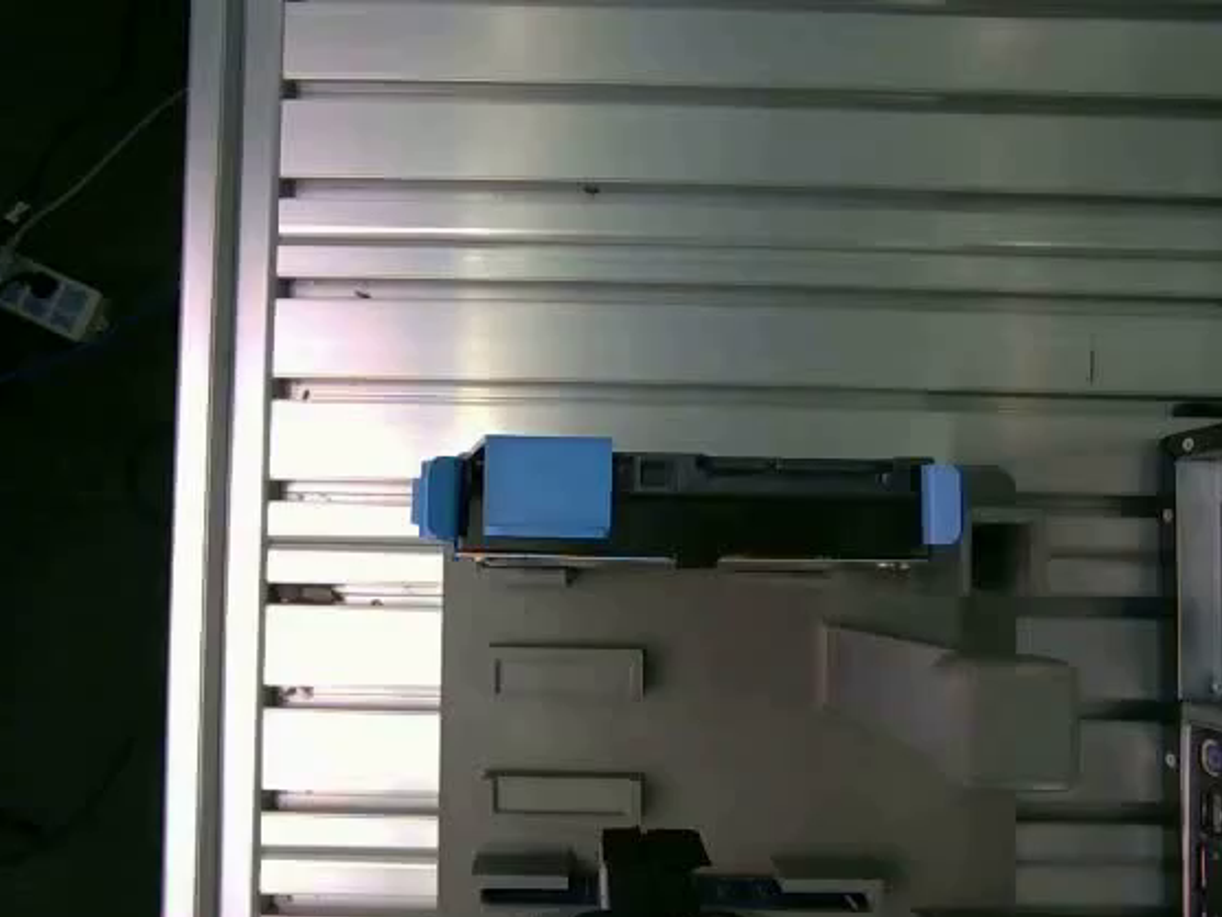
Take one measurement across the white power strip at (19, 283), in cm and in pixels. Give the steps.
Actual size ≈ 7.0 cm
Endpoints: (7, 311), (30, 261)
Size in pixels = sqrt((30 - 7)^2 + (311 - 261)^2) = 55 px
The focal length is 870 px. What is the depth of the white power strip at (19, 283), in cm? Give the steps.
Depth = focal length * actual size / size in pixels = 870 * 7.0 / 55 = 110.7 cm
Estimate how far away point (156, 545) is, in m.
1.117
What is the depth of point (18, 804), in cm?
110.8
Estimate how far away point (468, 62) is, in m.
0.338
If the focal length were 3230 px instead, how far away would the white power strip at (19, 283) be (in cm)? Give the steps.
Depth = focal length * actual size / size in pixels = 3230 * 7.0 / 55 = 411.1 cm
